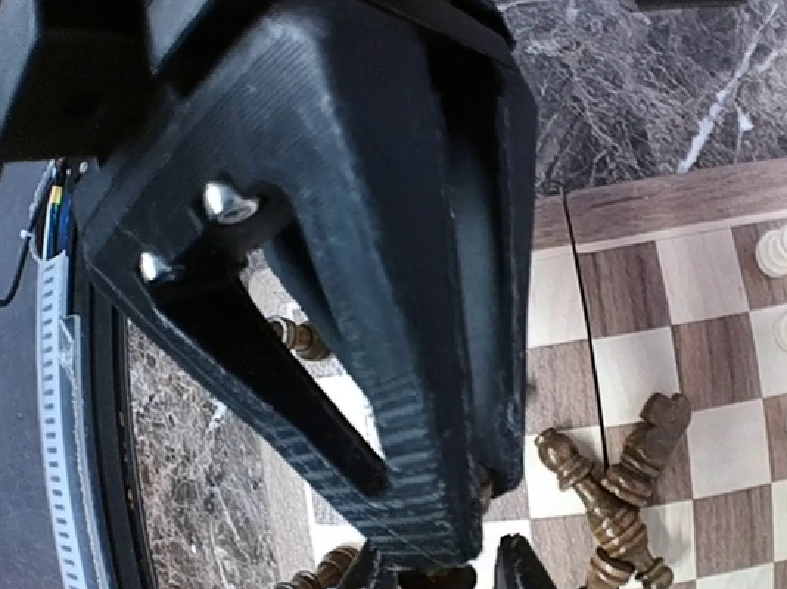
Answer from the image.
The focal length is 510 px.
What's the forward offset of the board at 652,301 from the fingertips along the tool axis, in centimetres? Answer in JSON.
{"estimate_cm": 8.8}
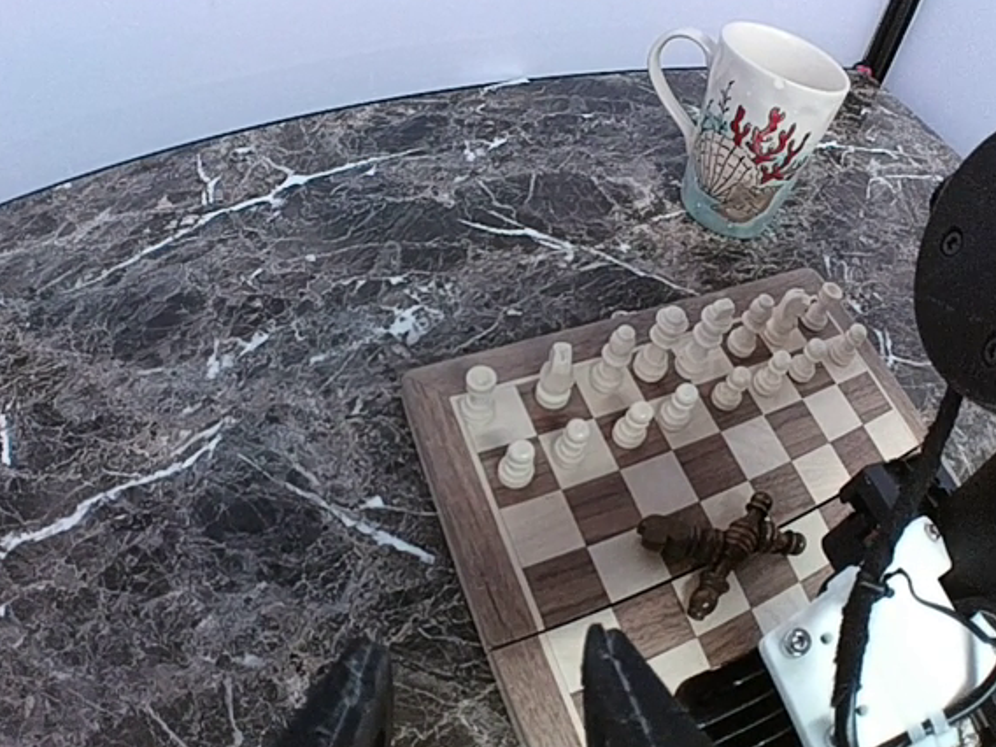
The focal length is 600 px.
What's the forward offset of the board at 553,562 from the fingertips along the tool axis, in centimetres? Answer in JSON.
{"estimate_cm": 12.6}
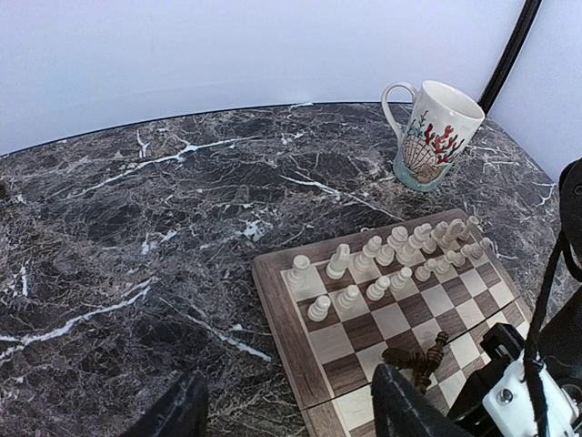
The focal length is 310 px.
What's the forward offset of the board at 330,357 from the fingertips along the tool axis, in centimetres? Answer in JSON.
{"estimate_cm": 10.7}
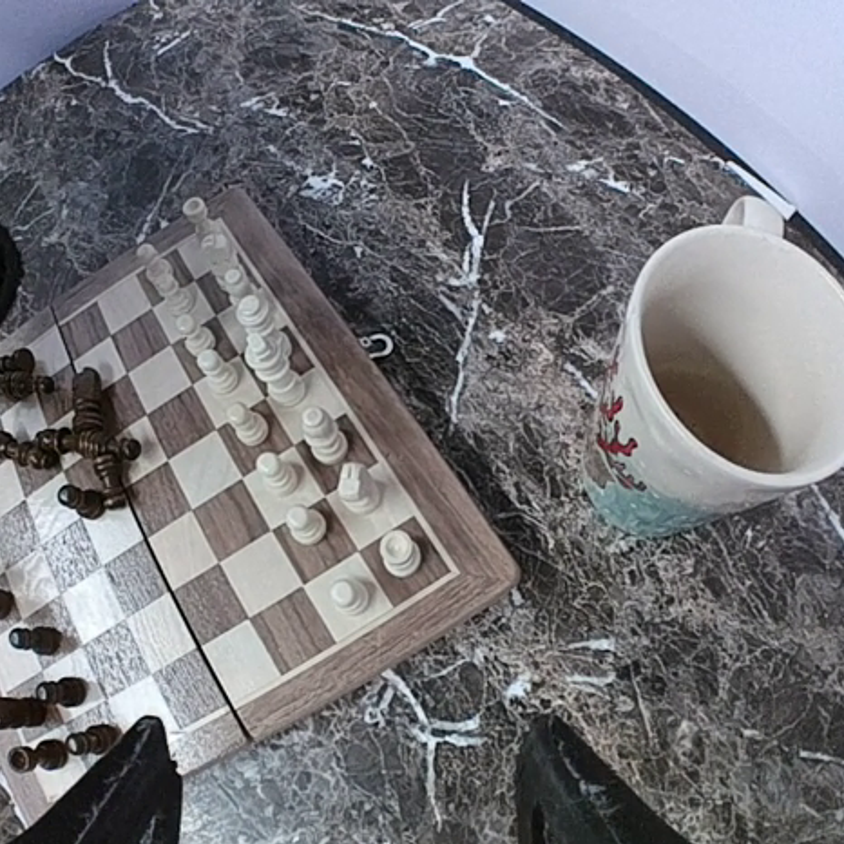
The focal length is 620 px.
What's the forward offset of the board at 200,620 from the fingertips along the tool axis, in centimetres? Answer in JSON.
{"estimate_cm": 15.2}
